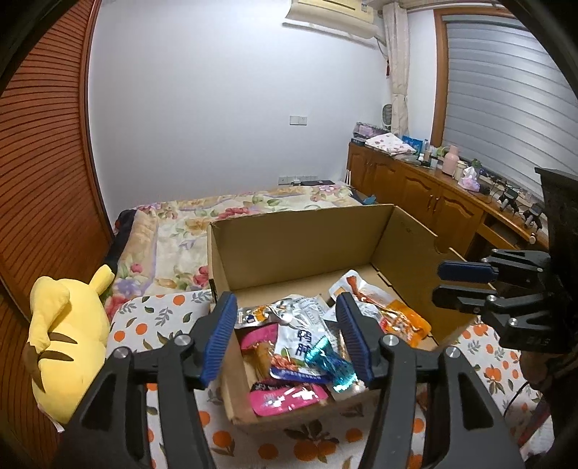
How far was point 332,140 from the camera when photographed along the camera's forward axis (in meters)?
2.052

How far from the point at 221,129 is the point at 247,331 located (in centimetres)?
183.8

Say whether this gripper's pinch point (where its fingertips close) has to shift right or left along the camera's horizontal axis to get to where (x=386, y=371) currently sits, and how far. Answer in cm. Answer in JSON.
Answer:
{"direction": "right", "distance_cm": 3.4}

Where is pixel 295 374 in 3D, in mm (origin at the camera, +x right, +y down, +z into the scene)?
(8, 138, 198)

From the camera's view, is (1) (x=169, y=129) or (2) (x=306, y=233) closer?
(2) (x=306, y=233)

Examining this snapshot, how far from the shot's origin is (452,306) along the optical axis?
4.89 inches

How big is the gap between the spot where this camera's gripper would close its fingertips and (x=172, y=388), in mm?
89

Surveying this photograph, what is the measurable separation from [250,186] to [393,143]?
1.382 m

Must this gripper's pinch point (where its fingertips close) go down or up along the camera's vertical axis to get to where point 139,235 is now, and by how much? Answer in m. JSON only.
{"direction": "up", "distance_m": 0.051}

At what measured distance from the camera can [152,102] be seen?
1306 millimetres

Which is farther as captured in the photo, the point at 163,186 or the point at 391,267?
the point at 163,186

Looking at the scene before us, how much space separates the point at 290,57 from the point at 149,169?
1581 mm

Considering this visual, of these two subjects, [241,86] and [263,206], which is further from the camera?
[241,86]

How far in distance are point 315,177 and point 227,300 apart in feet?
7.436

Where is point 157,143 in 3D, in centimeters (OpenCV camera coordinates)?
(-110.0, -81.5, 151.7)

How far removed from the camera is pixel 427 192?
1.332m

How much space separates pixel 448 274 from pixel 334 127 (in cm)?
217.2

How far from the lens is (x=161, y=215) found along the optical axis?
3.314 feet

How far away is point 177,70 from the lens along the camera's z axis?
4.022ft

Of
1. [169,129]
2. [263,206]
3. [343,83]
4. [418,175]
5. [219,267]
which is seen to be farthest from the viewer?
[343,83]

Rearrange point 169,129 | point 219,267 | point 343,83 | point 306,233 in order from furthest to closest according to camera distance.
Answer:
point 343,83, point 169,129, point 306,233, point 219,267

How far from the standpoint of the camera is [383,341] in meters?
0.072

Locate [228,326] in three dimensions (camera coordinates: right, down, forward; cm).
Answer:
(-2.9, 4.2, 10.0)

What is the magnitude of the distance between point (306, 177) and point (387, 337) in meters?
2.248

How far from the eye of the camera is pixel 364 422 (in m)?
0.172

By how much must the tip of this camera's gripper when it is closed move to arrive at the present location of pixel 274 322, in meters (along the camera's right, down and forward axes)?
(-0.015, 0.067, 0.129)

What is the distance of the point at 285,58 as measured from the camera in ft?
4.763
